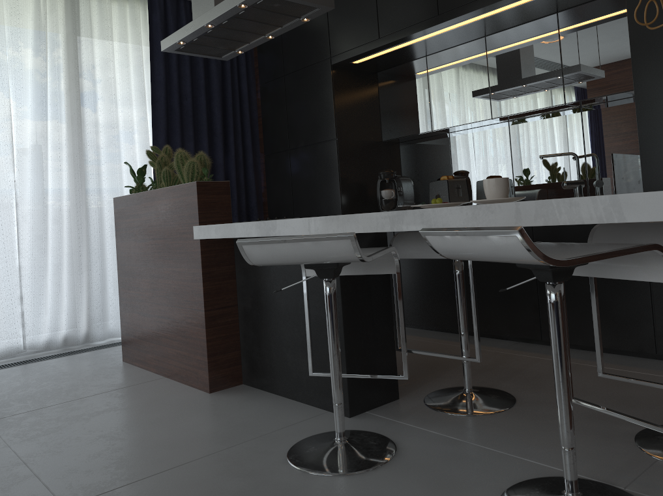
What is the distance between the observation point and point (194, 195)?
8.66 feet

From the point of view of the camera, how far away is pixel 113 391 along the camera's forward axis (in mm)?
2819

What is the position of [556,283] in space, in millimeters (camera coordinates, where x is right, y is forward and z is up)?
(548, 1416, -86)

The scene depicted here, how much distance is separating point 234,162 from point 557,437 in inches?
134

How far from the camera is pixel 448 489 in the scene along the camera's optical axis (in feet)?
5.30

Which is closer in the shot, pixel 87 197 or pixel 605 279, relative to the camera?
pixel 605 279

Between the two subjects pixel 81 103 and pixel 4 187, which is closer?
pixel 4 187

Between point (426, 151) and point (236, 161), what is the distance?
5.11ft

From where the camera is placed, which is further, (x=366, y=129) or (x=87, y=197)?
(x=366, y=129)

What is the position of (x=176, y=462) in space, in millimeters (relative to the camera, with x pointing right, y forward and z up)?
(-501, 1929, -690)

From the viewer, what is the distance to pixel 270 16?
9.36 ft

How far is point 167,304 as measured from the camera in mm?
2937

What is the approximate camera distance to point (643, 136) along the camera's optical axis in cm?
257

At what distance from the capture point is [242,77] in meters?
4.76

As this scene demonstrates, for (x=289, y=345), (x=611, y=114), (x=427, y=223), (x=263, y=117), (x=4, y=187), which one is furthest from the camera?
(x=263, y=117)

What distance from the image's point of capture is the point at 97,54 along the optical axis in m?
4.08

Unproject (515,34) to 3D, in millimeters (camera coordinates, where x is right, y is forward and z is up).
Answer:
(1151, 3500, 1333)

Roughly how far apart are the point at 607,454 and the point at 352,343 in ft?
2.98

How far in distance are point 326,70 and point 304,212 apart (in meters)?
1.10

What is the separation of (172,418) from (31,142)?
2.42m

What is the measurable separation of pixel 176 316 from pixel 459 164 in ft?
7.63

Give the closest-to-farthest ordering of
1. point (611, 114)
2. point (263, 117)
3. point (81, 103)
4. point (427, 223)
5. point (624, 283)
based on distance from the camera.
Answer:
point (427, 223), point (624, 283), point (611, 114), point (81, 103), point (263, 117)

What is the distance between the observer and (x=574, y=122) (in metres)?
3.48
